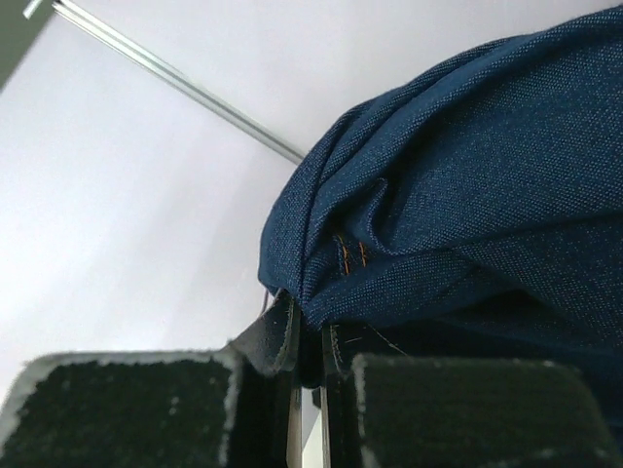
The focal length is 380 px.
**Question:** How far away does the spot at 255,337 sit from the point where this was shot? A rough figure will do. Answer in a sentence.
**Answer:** From the lens, the spot at 255,337 is about 8 centimeters away.

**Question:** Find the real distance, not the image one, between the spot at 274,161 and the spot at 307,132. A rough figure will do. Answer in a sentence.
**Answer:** The actual distance between the spot at 274,161 and the spot at 307,132 is close to 16 centimeters.

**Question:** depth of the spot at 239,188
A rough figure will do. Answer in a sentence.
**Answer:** The estimated depth of the spot at 239,188 from the camera is 92 centimeters.

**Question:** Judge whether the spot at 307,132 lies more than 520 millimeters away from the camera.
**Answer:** Yes

